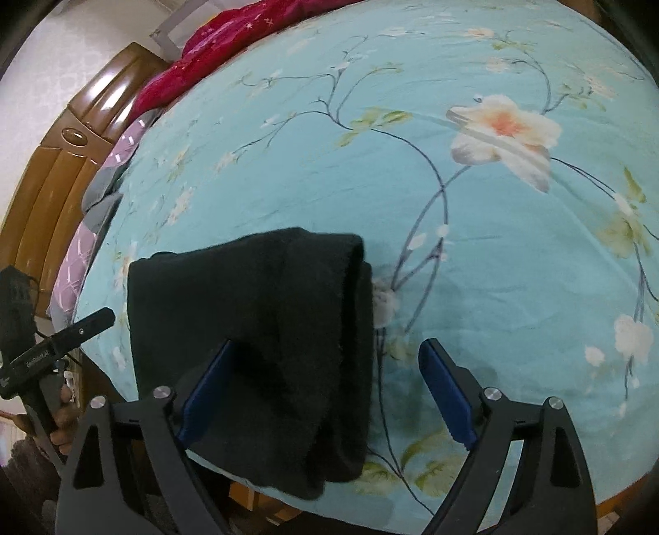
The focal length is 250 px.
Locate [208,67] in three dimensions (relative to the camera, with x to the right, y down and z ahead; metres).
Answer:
(-0.448, -0.771, 0.648)

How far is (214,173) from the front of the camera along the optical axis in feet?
1.00

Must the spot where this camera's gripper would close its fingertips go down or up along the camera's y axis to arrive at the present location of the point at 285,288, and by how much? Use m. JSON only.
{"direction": "up", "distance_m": 0.028}

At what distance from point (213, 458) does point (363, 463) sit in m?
0.10

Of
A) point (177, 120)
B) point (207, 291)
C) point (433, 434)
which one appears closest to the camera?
point (433, 434)

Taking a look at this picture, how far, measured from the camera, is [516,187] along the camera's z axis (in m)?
0.12

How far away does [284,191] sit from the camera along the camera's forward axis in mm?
218

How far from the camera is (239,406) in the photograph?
123 millimetres

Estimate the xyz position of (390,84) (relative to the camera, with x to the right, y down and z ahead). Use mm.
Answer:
(68, -198, 211)

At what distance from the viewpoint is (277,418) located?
0.11 meters

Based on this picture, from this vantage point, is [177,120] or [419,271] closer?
[419,271]

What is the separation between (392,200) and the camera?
0.525 feet

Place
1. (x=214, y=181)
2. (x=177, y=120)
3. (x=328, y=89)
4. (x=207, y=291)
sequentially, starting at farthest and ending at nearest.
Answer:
1. (x=177, y=120)
2. (x=214, y=181)
3. (x=328, y=89)
4. (x=207, y=291)

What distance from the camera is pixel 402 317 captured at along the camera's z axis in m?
0.13

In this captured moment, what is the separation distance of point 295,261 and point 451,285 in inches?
3.28

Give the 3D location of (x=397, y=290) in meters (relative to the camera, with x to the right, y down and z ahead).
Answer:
(0.040, 0.011, 0.138)

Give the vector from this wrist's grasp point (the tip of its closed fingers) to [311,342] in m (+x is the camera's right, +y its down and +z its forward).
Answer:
(-0.008, -0.004, -0.015)

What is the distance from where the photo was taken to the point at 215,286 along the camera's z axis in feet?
0.46

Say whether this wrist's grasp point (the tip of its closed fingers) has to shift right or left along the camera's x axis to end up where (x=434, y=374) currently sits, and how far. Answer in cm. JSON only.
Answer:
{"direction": "right", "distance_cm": 4.4}

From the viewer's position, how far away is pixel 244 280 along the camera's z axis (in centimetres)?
13.0

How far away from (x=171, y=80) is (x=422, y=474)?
1.34 meters

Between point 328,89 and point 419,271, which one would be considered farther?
point 328,89

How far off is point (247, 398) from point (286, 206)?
152mm

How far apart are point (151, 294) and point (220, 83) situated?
64.8 centimetres

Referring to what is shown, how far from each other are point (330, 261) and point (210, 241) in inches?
7.34

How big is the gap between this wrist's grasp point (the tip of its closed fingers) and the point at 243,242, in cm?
7.2
